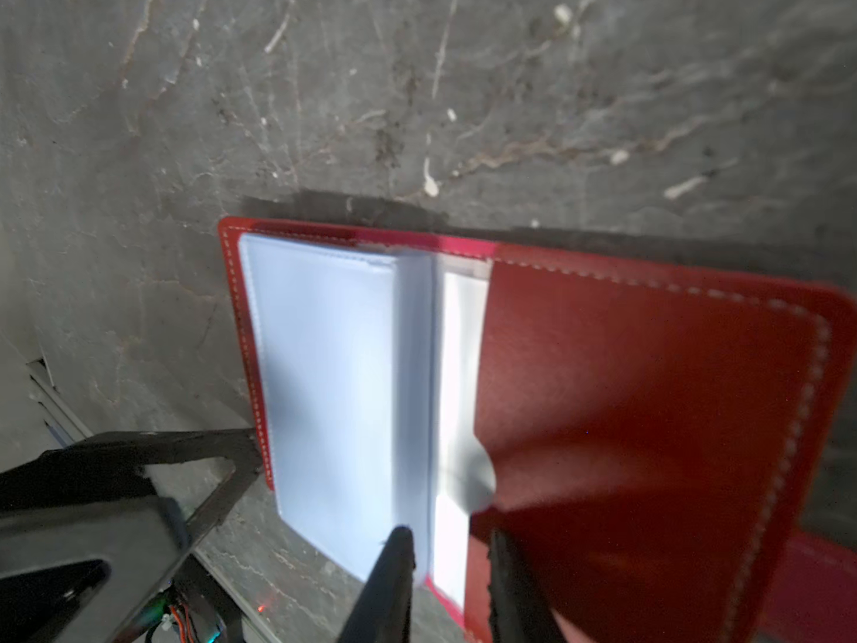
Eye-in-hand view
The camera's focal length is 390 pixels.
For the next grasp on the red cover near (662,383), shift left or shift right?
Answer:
Right, I think.
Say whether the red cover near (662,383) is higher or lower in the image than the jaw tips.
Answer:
In the image, the red cover near (662,383) appears higher than the jaw tips.
